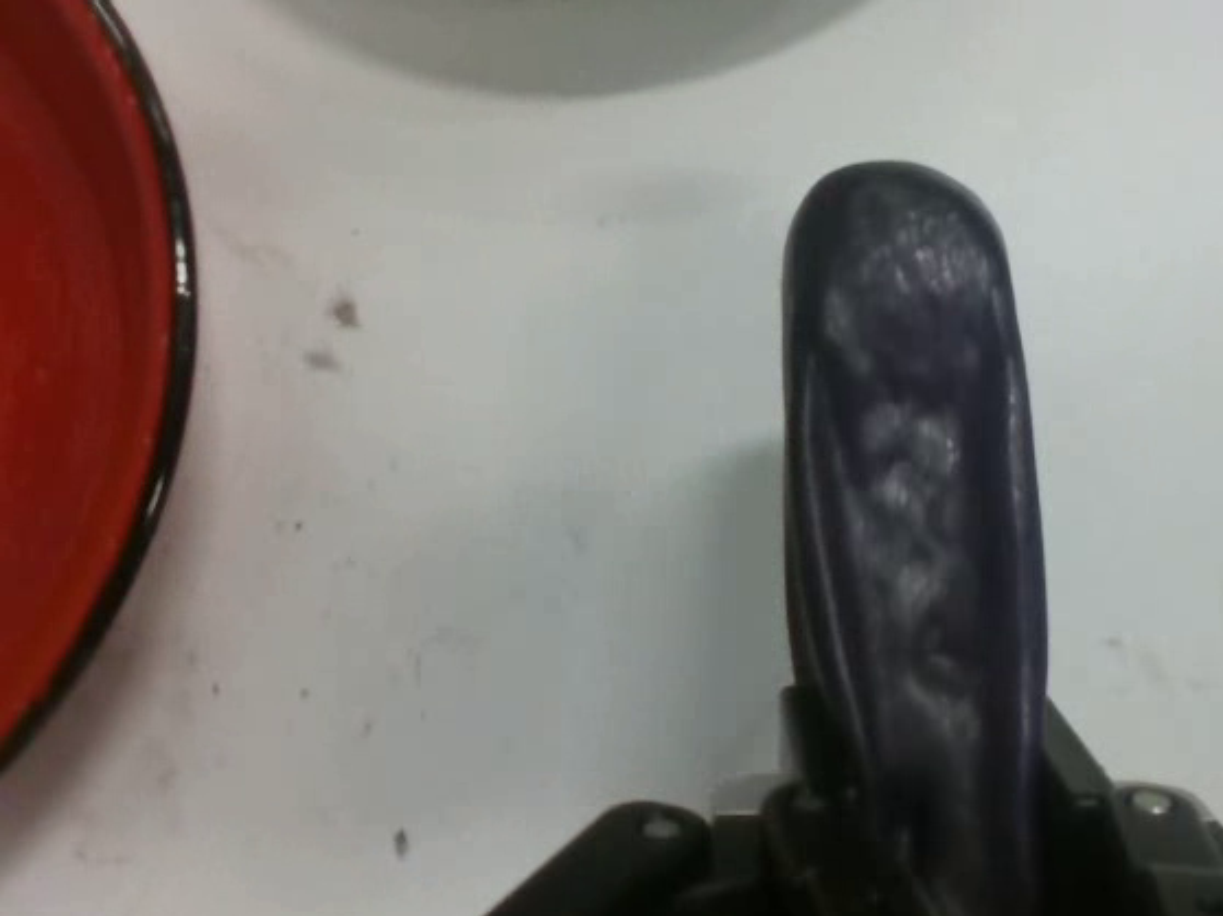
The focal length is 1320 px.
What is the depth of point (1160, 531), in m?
0.274
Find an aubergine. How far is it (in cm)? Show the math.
Location: (912, 524)
Edge pixels: (789, 575), (1042, 558)
Span in pixels = √((1042 − 789)² + (575 − 558)²) = 254 px
Actual span ≈ 3.2 cm
Distance = focal length × actual span / span in pixels = 1320 × 3.2 / 254 = 16.6 cm
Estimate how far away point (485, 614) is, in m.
0.276
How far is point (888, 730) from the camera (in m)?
0.156
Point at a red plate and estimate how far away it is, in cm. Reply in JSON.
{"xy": [95, 209], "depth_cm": 29.0}
